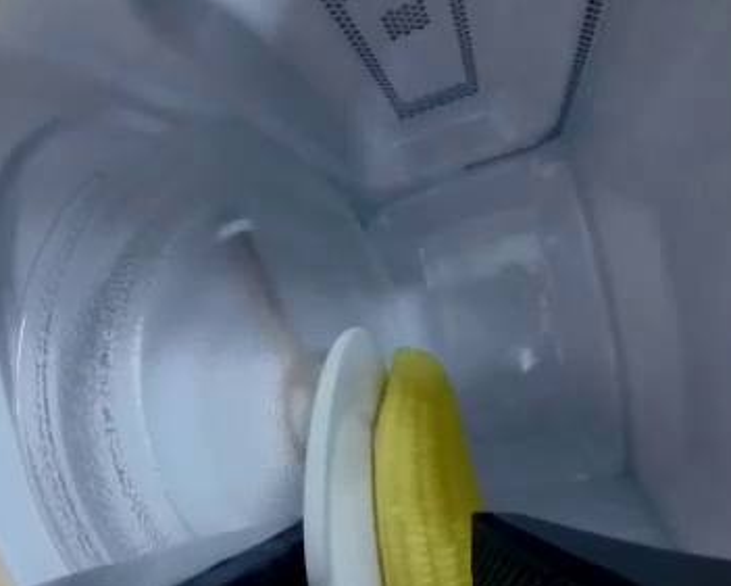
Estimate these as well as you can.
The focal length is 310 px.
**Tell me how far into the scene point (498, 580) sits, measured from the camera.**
2.2 in

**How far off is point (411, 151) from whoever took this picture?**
8.3 in

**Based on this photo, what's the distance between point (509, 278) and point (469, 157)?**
3.7 in

